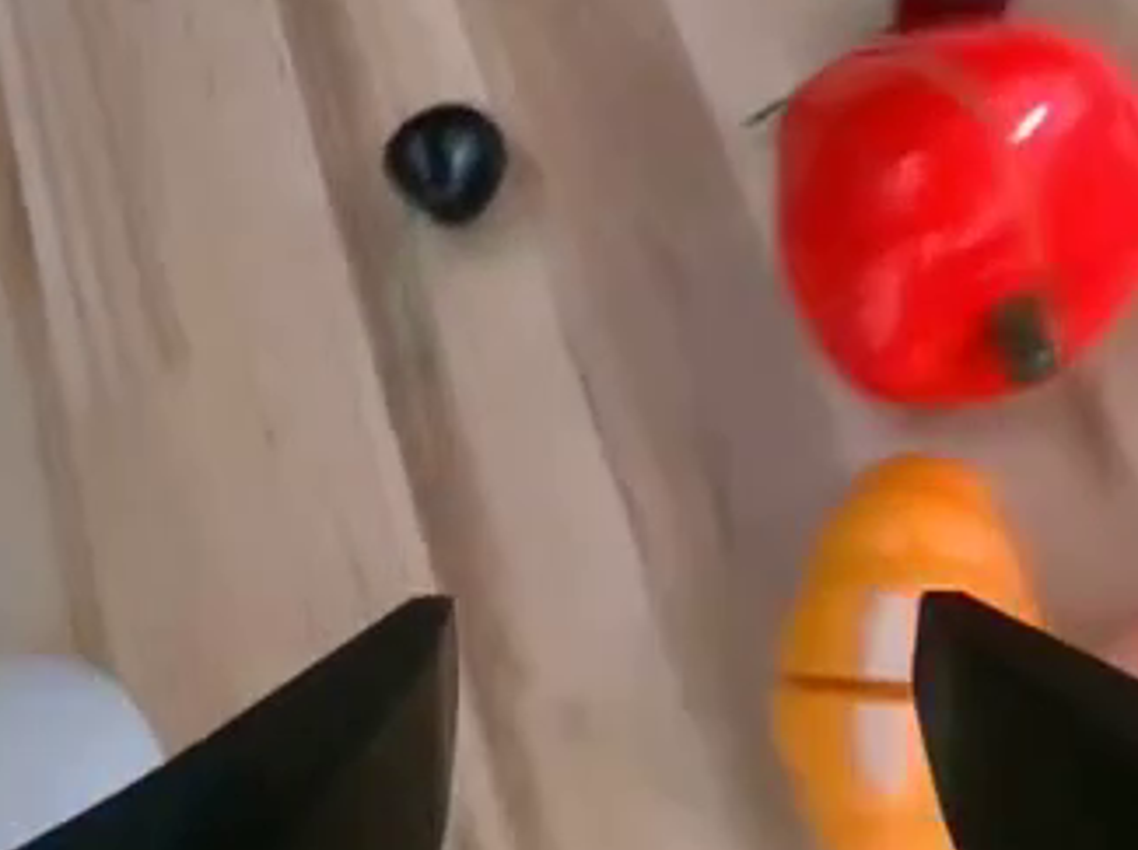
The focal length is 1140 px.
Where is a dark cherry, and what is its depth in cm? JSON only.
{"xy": [449, 148], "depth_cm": 22.7}
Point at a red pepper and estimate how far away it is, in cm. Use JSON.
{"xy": [978, 194], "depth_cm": 15.5}
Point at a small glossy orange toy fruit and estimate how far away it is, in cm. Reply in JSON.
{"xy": [915, 536], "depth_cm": 17.6}
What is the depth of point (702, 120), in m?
0.227
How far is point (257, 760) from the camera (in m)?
0.071
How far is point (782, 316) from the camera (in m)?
0.215
